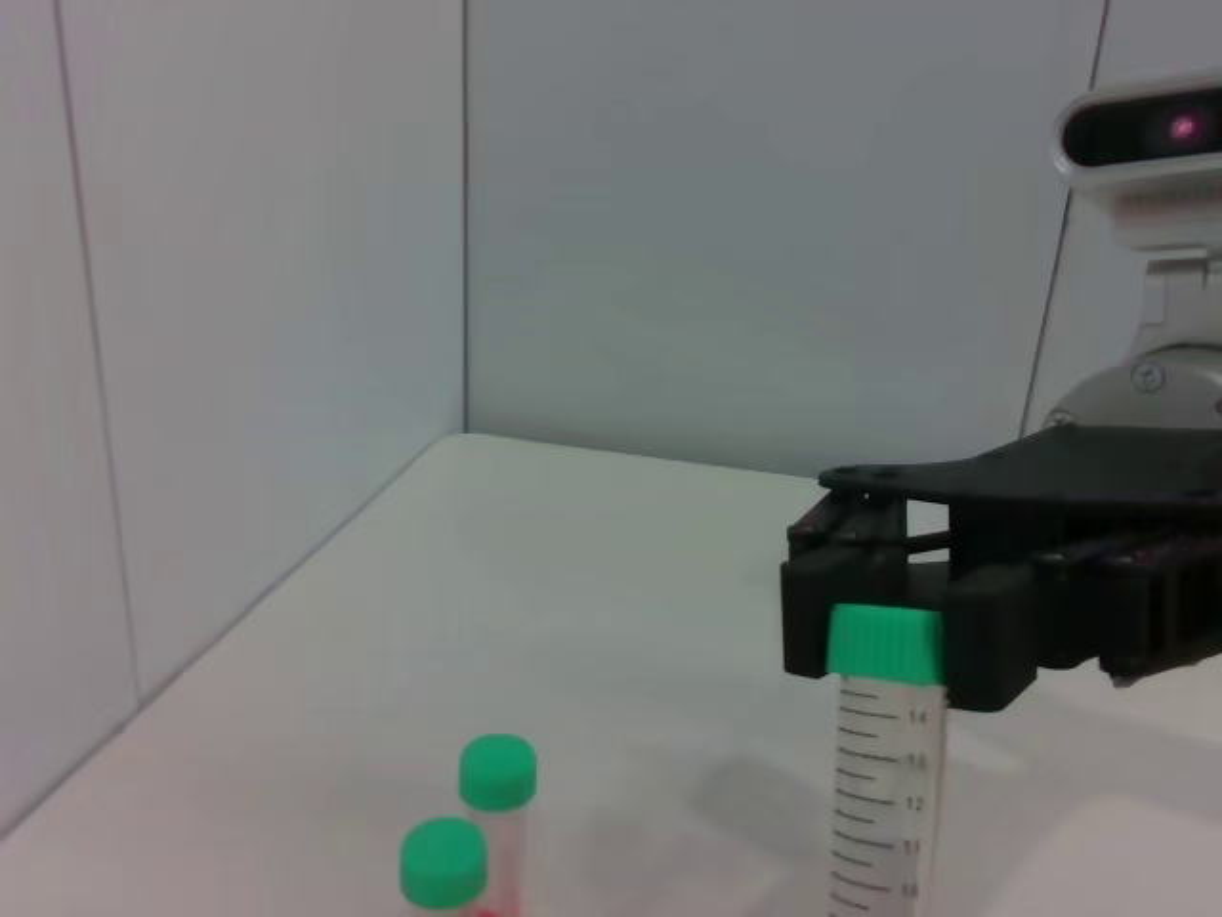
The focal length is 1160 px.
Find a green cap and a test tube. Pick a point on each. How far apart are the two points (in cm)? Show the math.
Green cap: pixel (499, 768), depth ≈ 30.6 cm
Test tube: pixel (443, 854), depth ≈ 27.5 cm
Difference in the image plane ≈ 1.6 cm
Depth difference = 30.6 − 27.5 = 3.1 cm
Straight-line distance = √(difference in the image plane² + depth difference²) = √(1.6² + 3.1²) = 3.5 cm
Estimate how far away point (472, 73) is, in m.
0.732
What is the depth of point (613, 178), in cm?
73.9
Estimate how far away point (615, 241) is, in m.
0.756
